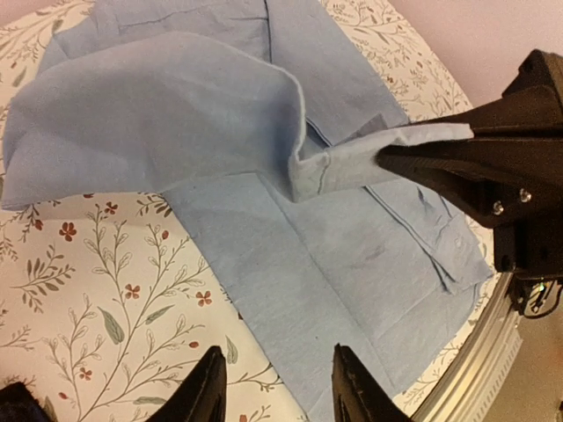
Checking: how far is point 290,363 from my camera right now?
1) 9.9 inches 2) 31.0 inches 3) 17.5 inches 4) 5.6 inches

1

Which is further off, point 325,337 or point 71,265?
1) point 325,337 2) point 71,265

1

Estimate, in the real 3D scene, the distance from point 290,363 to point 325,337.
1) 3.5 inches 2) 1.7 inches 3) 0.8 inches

2

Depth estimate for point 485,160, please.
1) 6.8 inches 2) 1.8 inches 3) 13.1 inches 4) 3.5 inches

4

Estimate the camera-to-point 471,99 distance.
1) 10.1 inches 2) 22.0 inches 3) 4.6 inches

2

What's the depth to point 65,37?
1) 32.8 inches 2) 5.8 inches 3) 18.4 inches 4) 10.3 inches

4

